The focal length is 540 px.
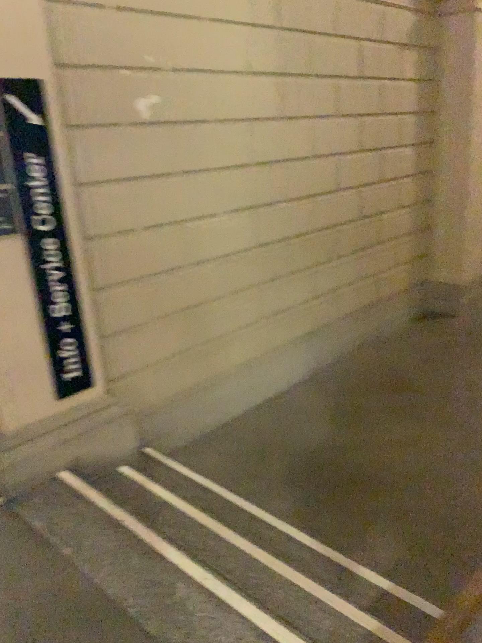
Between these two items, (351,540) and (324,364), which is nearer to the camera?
(351,540)

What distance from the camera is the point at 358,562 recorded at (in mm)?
2477

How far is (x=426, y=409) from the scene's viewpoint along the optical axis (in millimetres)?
3854

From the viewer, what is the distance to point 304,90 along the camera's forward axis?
3889mm

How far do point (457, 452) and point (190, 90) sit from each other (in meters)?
2.73

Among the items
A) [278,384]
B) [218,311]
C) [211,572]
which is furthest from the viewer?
[278,384]

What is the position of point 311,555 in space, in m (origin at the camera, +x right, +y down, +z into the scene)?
(0.31, 1.07, 2.43)

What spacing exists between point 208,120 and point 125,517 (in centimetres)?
233

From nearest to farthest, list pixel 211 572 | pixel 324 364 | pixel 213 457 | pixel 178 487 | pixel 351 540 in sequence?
1. pixel 211 572
2. pixel 351 540
3. pixel 178 487
4. pixel 213 457
5. pixel 324 364

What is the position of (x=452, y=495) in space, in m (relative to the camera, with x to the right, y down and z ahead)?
(1.15, 0.96, 2.96)

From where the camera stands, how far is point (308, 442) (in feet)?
11.7

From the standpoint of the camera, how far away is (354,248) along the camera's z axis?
4.76m

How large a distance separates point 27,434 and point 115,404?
1.66ft

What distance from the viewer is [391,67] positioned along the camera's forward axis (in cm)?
474

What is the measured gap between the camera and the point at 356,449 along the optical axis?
343cm

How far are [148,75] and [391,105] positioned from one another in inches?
107

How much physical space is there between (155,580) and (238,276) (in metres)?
2.22

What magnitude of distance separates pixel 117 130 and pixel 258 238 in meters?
1.32

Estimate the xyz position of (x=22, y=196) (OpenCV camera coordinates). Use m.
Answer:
(-0.99, -0.56, 2.42)

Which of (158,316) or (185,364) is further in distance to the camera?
(185,364)

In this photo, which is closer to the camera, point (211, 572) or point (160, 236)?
point (211, 572)

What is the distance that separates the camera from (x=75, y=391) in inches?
111

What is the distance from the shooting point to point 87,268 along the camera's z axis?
2.89 m
